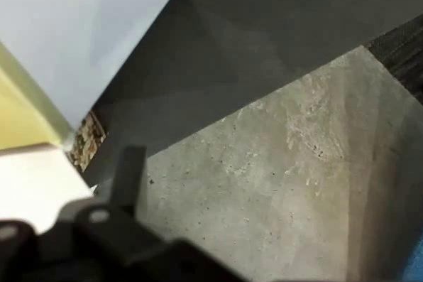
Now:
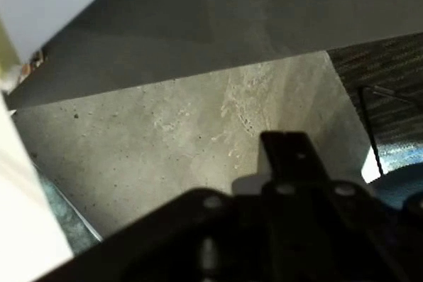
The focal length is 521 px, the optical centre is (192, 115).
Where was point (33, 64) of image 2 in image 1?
[98, 140]
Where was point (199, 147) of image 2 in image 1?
[275, 183]
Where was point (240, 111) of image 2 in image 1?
[307, 139]
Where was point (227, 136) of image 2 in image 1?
[300, 166]
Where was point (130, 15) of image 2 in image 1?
[165, 77]
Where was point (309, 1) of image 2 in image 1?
[304, 23]
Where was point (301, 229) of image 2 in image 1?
on the gripper
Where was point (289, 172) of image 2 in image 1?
on the gripper
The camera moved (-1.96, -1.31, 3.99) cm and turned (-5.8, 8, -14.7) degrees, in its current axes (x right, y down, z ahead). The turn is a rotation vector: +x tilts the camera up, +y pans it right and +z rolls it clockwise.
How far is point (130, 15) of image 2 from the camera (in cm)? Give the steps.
In image 1: (165, 77)
Lens distortion: small
With the camera's turn undone = (165, 77) rotated by (5.8, -8, 14.7) degrees = (109, 8)
Parallax in x = 109 − 130 = -21 px
Pixels from centre = 109 − 192 = -83 px
Depth = (focal length × move right − pixels from centre × move ahead) ÷ parallax = (521 × (-1.96) − (-83) × 3.99) ÷ (-21) = (-1021.16 − (-331.17)) ÷ (-21) = -689.99 ÷ (-21) = 32.9 cm
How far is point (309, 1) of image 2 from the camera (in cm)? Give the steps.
In image 1: (304, 23)
Lens distortion: small
With the camera's turn undone = (304, 23) rotated by (5.8, -8, 14.7) degrees = (258, -7)
Parallax in x = 258 − 309 = -51 px
Pixels from centre = 258 − 192 = 66 px
Depth = (focal length × move right − pixels from centre × move ahead) ÷ parallax = (521 × (-1.96) − 66 × 3.99) ÷ (-51) = (-1021.16 − 263.34) ÷ (-51) = -1284.5 ÷ (-51) = 25.2 cm
